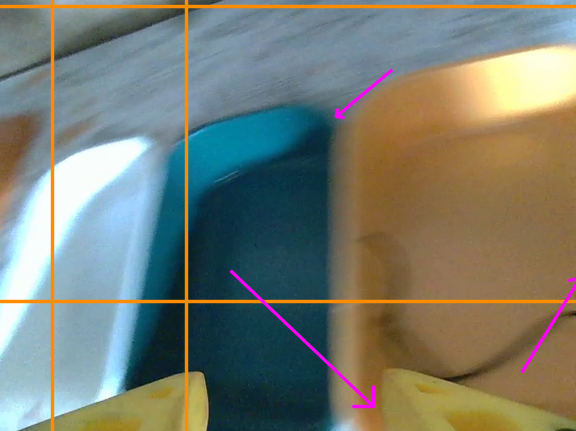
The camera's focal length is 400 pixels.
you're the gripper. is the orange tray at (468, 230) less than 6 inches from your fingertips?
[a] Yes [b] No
[b]
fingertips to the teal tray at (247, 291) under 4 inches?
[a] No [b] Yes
[a]
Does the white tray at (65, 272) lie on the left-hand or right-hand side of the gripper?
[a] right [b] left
[b]
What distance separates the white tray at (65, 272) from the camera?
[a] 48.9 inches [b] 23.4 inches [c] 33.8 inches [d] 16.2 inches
[d]
